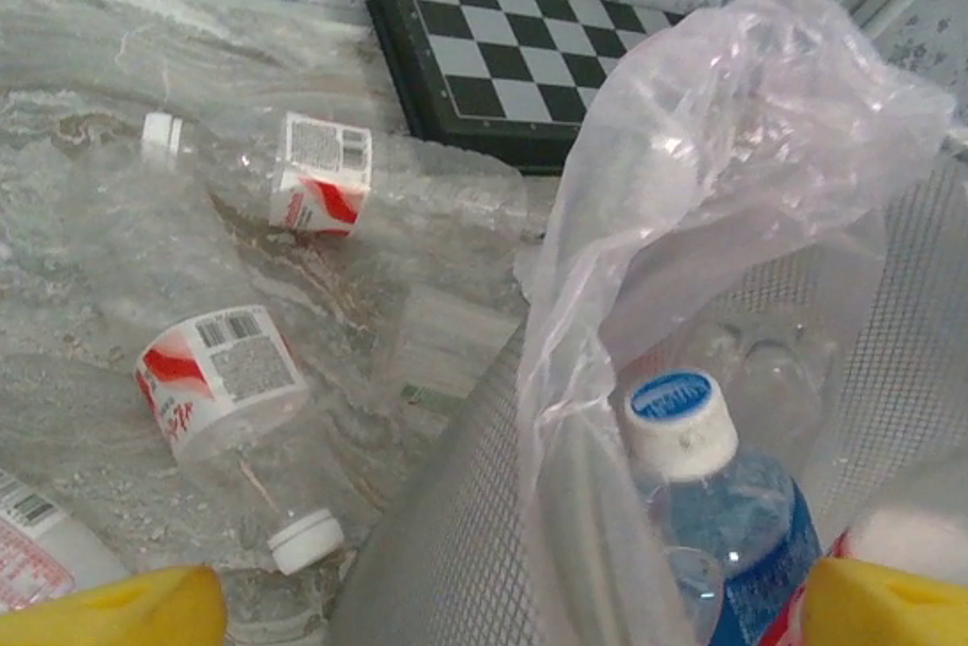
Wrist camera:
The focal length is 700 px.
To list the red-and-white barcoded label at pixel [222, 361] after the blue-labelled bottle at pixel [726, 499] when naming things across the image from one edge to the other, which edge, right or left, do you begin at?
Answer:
Right
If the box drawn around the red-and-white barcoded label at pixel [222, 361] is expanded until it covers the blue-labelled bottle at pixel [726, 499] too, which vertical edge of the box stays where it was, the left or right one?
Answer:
Left
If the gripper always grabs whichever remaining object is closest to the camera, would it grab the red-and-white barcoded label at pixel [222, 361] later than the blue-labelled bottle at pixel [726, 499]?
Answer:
Yes
